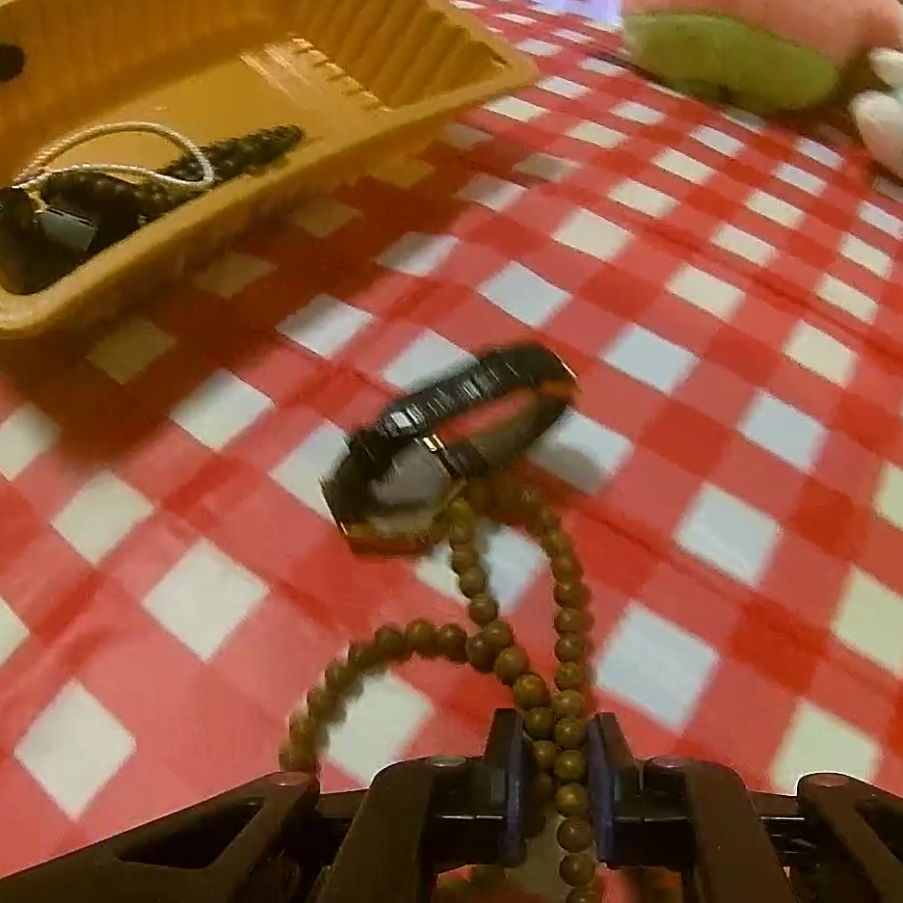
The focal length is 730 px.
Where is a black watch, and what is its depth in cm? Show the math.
Pixel: (403, 467)
Opposite edges: (344, 533), (541, 346)
Size in the image = sqrt((541 - 344)^2 + (533 - 346)^2) = 272 px
Actual size: about 7.2 cm
Depth = focal length * actual size / size in the image = 730 * 7.2 / 272 = 19.3 cm
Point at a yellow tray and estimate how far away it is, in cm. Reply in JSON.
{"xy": [231, 28], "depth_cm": 29.2}
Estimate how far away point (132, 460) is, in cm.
19.3
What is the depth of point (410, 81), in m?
0.301
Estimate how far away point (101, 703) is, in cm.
15.2
